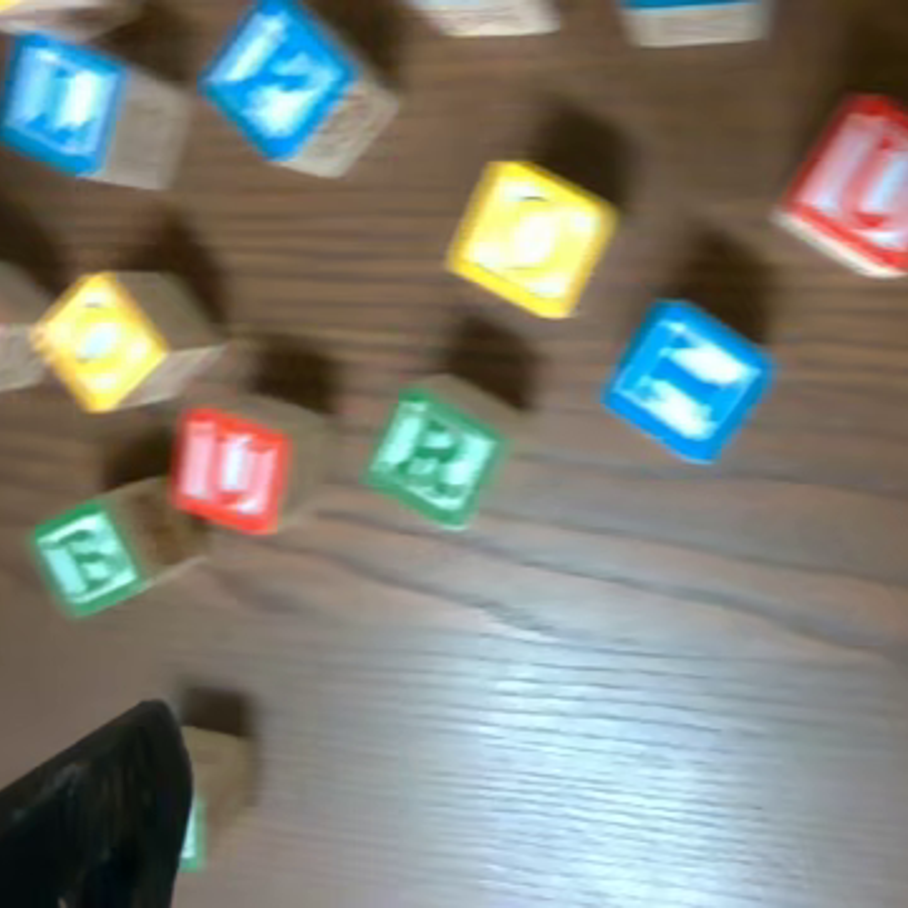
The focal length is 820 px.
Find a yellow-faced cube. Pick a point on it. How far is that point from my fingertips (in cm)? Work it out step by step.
Where the fingertips would meet: pixel (549, 750), depth ≈ 9.5 cm
Yellow-faced cube: pixel (541, 225), depth ≈ 19.6 cm
Ahead = object depth - fingertip depth = 19.6 - 9.5 = 10.1 cm
Right of the fingertips ≈ -0.2 cm
Down from the fingertips ≈ -8.8 cm
Straight-line distance = √(ahead² + right² + down²) = √(10.1² + (-0.2)² + (-8.8)²) = 13.4 cm
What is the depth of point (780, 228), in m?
0.215
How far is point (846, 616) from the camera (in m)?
0.231
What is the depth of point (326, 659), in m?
0.266
